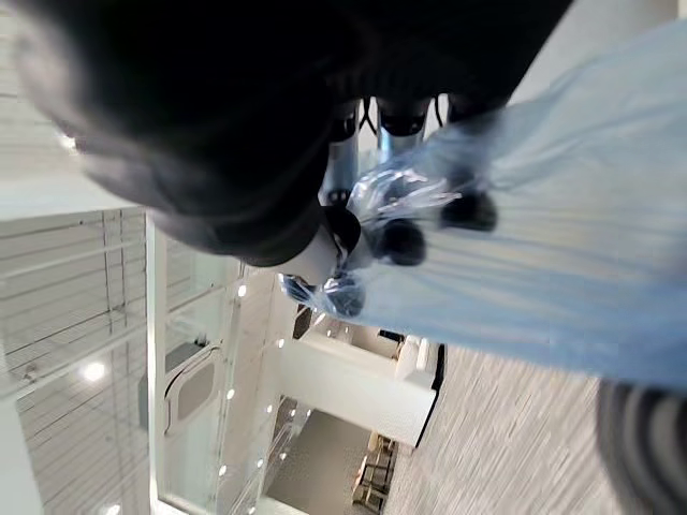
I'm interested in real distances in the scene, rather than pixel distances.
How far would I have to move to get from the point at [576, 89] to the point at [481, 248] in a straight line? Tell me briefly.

It's about 5.4 centimeters.

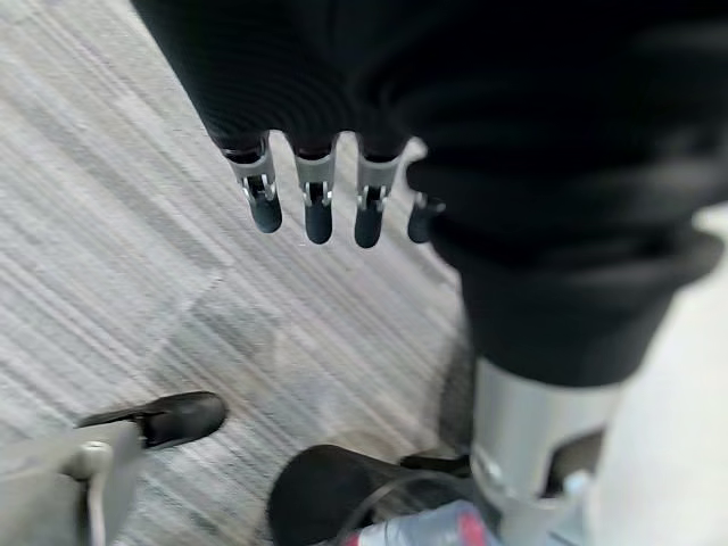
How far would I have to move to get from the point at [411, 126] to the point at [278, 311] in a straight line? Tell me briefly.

It's about 50.4 centimeters.

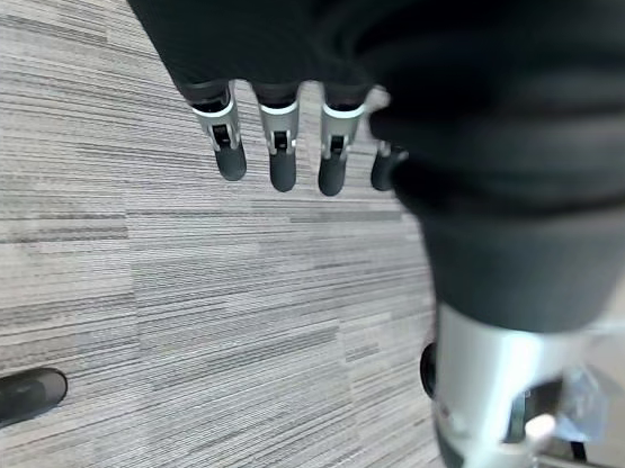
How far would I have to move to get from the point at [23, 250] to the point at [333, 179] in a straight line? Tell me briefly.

It's about 53.7 centimeters.

